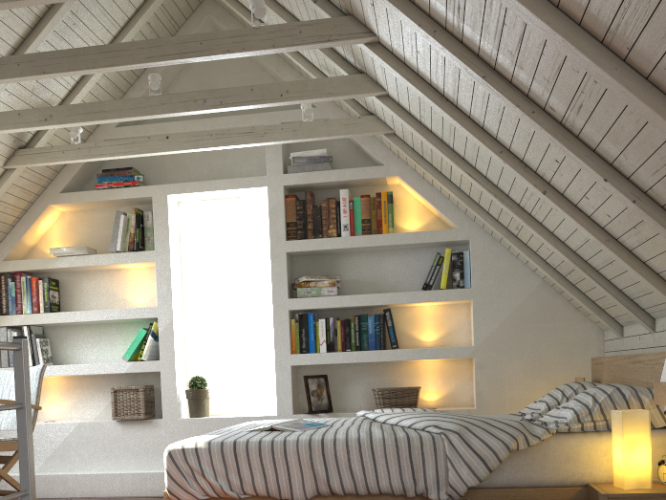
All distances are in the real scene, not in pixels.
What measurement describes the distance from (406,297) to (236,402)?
125 centimetres

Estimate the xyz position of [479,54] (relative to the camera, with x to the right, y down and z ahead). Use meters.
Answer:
(0.41, -0.55, 2.57)

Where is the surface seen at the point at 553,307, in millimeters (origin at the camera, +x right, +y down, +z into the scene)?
(1206, 319, 4696)

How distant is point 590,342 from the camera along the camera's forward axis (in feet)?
15.2

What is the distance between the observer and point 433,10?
8.39ft

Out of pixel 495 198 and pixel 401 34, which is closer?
pixel 401 34

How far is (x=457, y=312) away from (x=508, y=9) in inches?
116

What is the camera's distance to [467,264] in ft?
15.8

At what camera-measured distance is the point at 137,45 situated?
10.9ft

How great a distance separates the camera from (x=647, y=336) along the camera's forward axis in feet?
12.1

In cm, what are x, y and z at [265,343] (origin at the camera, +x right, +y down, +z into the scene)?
(-42, 57, 517)

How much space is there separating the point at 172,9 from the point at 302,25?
6.43 feet

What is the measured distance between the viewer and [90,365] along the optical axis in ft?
16.3

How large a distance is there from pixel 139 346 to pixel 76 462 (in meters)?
0.80

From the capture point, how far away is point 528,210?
3665 millimetres

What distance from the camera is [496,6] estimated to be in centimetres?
220

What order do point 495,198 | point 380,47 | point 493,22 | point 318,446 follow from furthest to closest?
point 495,198
point 380,47
point 318,446
point 493,22

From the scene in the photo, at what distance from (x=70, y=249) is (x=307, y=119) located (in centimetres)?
167

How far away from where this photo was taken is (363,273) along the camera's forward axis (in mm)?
5050

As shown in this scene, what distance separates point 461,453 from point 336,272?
7.86 feet

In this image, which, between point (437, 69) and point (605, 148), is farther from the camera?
point (437, 69)

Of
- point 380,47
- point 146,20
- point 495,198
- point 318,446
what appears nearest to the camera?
point 318,446

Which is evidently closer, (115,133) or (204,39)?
(204,39)
